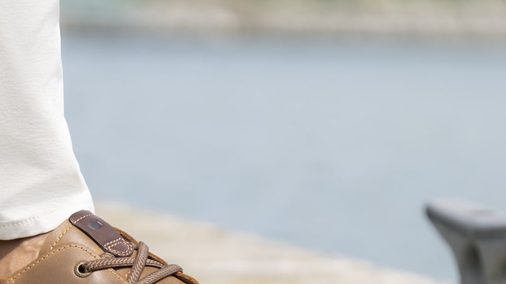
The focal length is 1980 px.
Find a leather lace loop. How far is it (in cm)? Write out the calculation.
Location: (134, 271)
Edge pixels: (77, 270), (181, 270)
Size in pixels = 181 - 77 = 104 px
Real size: about 6.5 cm
Depth = focal length * real size / size in pixels = 1980 * 6.5 / 104 = 123.8 cm
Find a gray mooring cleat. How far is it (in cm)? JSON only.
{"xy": [498, 263], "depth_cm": 160.6}
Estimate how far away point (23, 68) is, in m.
1.193
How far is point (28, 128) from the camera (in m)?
1.197
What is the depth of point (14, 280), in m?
1.230
